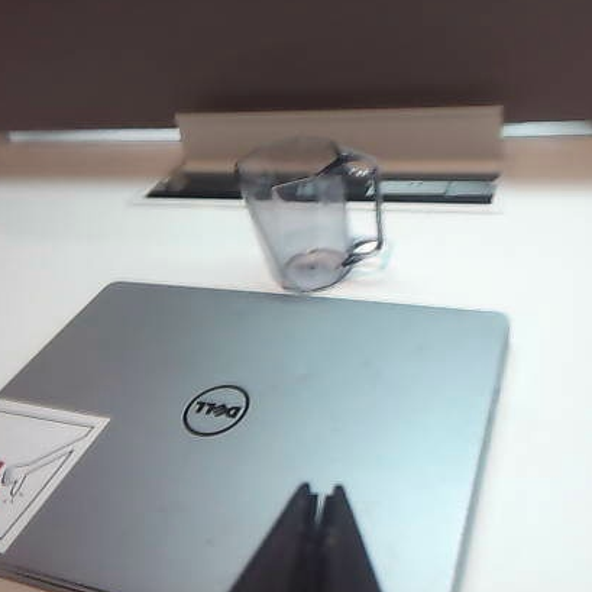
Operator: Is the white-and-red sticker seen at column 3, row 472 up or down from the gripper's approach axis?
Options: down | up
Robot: down
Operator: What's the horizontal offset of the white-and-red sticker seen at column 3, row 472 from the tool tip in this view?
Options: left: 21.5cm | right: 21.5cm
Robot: left: 21.5cm
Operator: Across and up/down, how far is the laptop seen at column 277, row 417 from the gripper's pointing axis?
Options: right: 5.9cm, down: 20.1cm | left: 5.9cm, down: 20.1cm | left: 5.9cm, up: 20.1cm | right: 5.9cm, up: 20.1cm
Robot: left: 5.9cm, down: 20.1cm
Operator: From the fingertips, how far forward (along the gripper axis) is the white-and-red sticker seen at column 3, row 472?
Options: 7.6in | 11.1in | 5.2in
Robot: 7.6in
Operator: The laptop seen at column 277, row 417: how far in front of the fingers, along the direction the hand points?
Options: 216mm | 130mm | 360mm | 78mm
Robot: 216mm
